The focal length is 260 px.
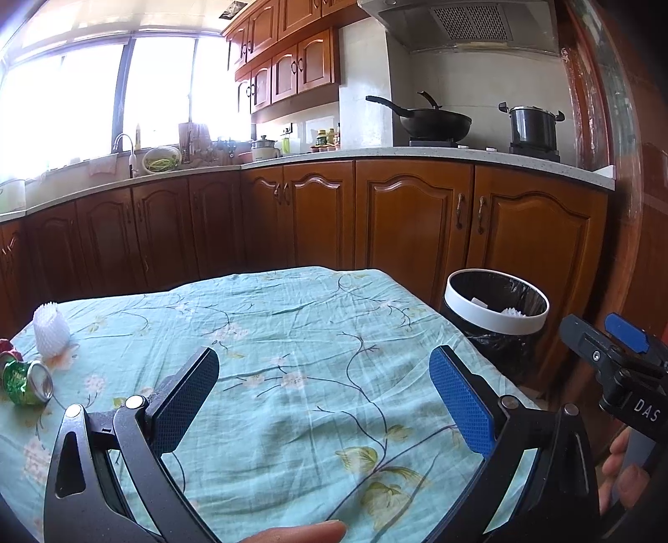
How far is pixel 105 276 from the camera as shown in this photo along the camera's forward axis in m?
1.067

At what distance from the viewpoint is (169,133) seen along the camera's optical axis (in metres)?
1.542

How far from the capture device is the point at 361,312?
382 mm

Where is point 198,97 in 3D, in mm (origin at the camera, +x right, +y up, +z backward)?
(-1094, 1577, -1705)

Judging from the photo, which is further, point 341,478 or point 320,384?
point 320,384

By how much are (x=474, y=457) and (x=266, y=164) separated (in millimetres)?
1464

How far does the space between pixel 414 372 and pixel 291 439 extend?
0.485 ft

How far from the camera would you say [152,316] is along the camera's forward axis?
0.359 metres

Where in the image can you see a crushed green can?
(27, 382)

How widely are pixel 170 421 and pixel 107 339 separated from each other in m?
0.360

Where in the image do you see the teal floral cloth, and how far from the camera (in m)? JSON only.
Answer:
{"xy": [292, 334], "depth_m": 0.334}

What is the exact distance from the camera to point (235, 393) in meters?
0.229

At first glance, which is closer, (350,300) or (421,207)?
(350,300)

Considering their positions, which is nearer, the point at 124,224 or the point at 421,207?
the point at 421,207

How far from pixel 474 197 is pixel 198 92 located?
2.335 metres

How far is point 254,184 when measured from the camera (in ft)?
4.761

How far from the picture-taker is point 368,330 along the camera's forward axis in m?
0.335

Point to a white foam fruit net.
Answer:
[50, 328]

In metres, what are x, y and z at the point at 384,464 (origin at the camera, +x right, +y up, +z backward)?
(0.048, -0.145, -0.153)

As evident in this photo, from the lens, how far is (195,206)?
4.541 feet
